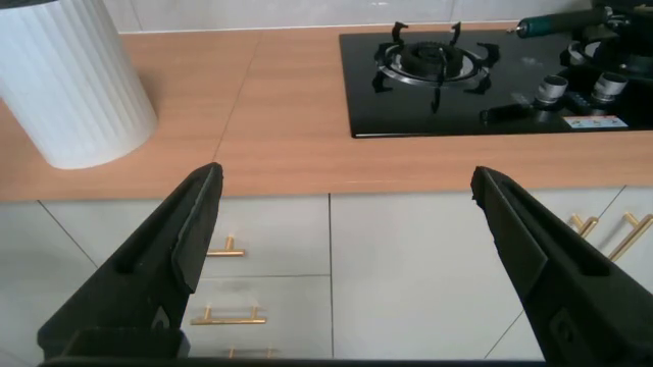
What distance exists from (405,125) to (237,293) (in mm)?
440

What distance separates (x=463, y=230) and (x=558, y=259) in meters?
0.46

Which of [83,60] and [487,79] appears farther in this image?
[487,79]

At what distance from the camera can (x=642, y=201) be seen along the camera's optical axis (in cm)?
46.7

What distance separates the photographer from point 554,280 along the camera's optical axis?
0.08 m

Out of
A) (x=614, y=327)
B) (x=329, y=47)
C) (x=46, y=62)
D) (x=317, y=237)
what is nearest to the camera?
(x=614, y=327)

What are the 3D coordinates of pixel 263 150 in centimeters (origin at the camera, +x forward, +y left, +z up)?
(46.8, 8.5, 4.6)

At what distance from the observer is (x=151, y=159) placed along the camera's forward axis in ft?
1.52

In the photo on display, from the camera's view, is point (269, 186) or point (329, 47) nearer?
point (269, 186)

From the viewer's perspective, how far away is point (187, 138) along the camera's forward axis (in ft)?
1.63

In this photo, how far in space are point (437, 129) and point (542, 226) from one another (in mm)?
420

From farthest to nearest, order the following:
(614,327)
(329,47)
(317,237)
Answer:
(329,47) > (317,237) > (614,327)

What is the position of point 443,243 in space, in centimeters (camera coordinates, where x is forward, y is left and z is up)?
(53.5, -19.2, -9.7)

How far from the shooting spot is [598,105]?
0.54 metres

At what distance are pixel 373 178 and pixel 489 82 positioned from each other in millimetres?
339

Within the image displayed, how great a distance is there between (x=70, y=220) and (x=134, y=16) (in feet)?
2.00

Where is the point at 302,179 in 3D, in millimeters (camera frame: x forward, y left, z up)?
(422, 28, 4)

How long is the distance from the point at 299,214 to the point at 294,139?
0.11m

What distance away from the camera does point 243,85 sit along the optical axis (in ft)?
2.02

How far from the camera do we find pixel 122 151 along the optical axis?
18.33 inches

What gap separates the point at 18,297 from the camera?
636 millimetres

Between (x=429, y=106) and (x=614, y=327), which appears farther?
(x=429, y=106)

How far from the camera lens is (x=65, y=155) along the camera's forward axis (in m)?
0.43
